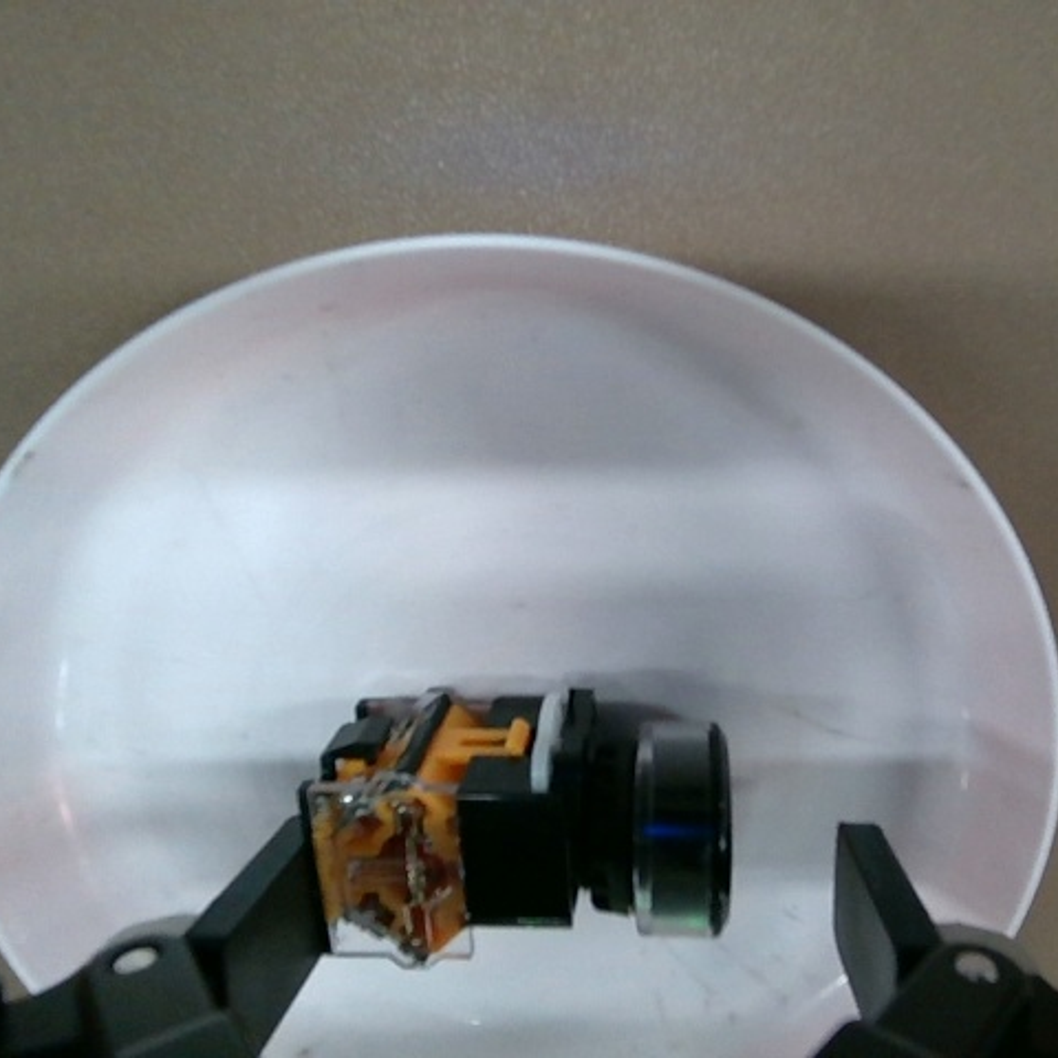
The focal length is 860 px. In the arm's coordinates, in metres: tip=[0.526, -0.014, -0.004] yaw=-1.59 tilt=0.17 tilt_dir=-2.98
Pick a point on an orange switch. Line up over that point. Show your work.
Orange switch: at (519, 827)
Where the gripper would land: (592, 842)
Gap right in the image ≈ -0.009 m
Gap up in the image ≈ 0.022 m
Image right, in the arm's axes = (cos(yaw), sin(yaw)) = (cos(-1.59), sin(-1.59)) = (-0.019, -1.000)
Image up, in the arm's axes = (-sin(yaw), cos(yaw)) = (1.000, -0.019)
Move = gap right × image right + gap up × image up = -0.009 × (-0.019, -1.000) + 0.022 × (1.000, -0.019) = (0.022, 0.009) m
Goal = tip + move = (0.526, -0.014) + (0.022, 0.009) = (0.548, -0.005) m
Length of the move = √(0.022² + 0.009²) = 0.024 m
Lined up already (within 0.02 m)? 0.024 ≥ 0.02, so no
